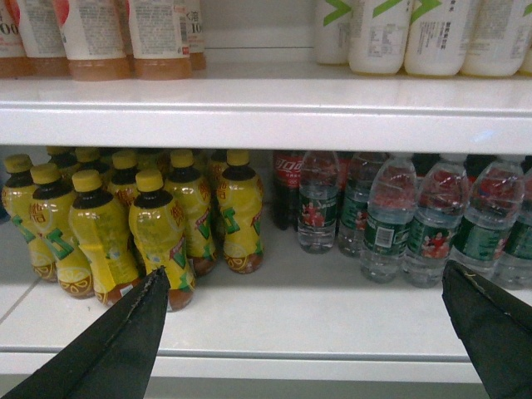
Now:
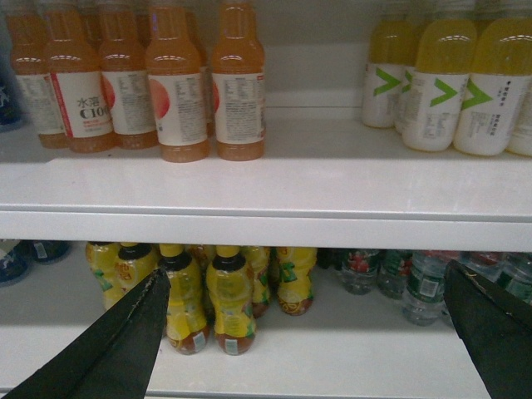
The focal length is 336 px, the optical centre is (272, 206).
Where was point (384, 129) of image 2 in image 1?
[337, 65]
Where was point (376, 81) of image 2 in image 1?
[326, 8]
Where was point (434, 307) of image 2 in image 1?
[392, 261]
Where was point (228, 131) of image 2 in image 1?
[141, 43]
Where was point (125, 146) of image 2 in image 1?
[39, 72]
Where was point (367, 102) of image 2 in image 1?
[318, 35]
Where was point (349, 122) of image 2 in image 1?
[302, 62]
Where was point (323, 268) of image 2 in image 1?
[281, 228]
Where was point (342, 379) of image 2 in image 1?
[284, 336]
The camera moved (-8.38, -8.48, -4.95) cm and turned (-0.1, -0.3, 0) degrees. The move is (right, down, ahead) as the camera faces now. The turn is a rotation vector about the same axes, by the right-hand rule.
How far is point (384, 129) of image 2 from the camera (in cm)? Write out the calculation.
In image 1: (337, 65)
Lens distortion: small
Without the rotation = (337, 65) rotated by (0.1, 0.3, 0) degrees = (339, 64)
Disparity in y = 64 - 129 = -65 px
Pixels from centre = 64 - 206 = -142 px
Depth = (focal length · move down - pixels from centre · move ahead) / disparity = (336 · (-8.48) - (-142) · (-4.95)) / (-65) = (-2849.28 - 702.9) / (-65) = -3552.18 / (-65) = 54.6 cm
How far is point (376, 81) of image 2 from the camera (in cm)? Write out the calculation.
In image 1: (326, 8)
Lens distortion: small
Without the rotation = (326, 8) rotated by (0.1, 0.3, 0) degrees = (328, 7)
Disparity in y = 7 - 81 = -74 px
Pixels from centre = 7 - 206 = -199 px
Depth = (focal length · move down - pixels from centre · move ahead) / disparity = (336 · (-8.48) - (-199) · (-4.95)) / (-74) = (-2849.28 - 985.05) / (-74) = -3834.33 / (-74) = 51.8 cm
